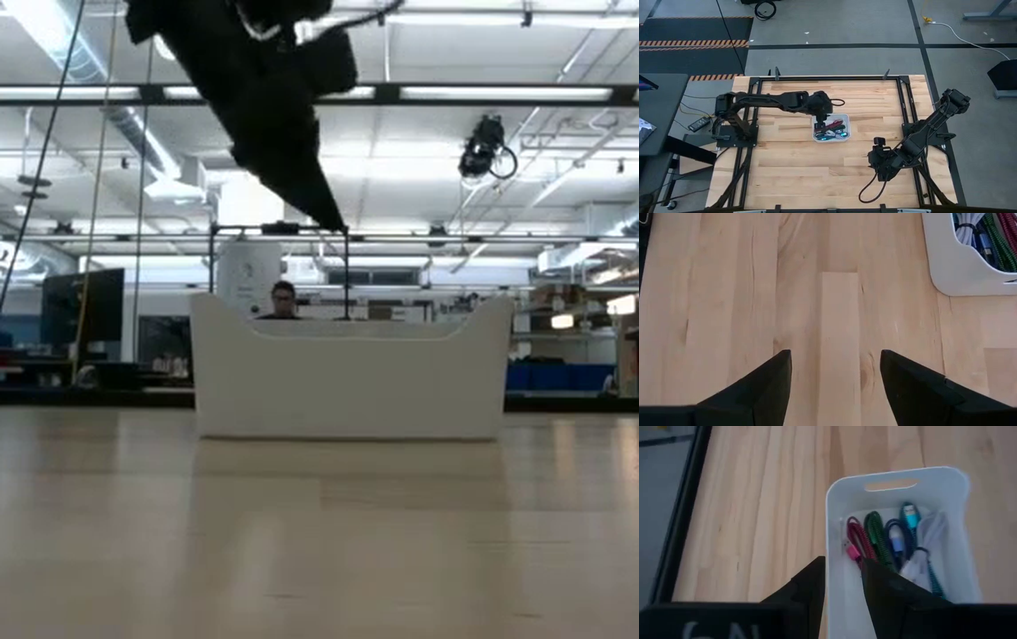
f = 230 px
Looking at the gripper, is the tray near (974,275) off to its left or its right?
Right.
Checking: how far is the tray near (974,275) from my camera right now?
Approximately 20.7 centimetres.
